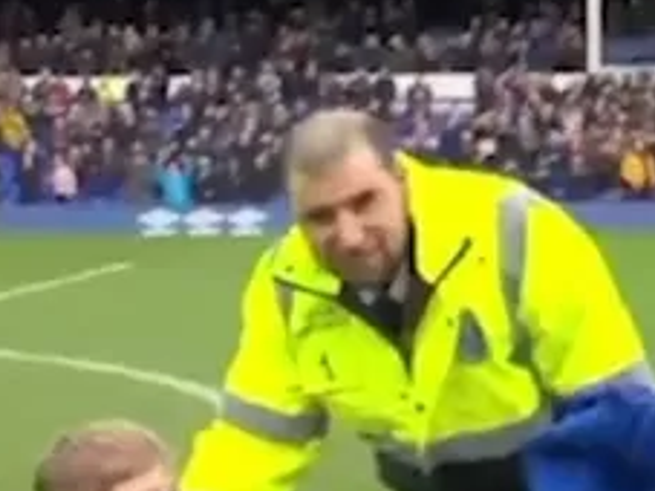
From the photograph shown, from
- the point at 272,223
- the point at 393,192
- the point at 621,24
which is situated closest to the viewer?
the point at 393,192

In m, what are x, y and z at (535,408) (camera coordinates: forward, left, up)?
(5.47, -0.41, -0.33)

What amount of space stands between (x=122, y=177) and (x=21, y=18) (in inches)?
325

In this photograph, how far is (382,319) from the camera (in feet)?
17.6

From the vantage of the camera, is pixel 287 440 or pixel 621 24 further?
pixel 621 24

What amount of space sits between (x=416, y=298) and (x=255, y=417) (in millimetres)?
411

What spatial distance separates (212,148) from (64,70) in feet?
19.3

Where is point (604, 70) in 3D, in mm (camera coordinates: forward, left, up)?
(42379, -4273, 2693)

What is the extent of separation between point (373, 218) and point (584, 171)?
32150mm

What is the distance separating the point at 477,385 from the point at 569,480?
1266 millimetres

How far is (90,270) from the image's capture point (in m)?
26.8

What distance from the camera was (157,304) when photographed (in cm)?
2218

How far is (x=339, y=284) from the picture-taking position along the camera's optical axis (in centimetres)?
534

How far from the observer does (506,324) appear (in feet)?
17.7

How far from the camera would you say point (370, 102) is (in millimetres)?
39455

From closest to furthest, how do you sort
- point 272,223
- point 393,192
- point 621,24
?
point 393,192
point 272,223
point 621,24

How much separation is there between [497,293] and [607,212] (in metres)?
30.8

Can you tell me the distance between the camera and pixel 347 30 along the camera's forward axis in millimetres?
45126

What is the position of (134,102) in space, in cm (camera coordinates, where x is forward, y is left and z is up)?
(3954, 279, 206)

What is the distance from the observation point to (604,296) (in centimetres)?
538

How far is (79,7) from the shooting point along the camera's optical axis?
1807 inches

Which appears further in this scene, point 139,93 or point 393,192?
point 139,93

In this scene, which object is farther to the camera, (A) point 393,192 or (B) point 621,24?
(B) point 621,24
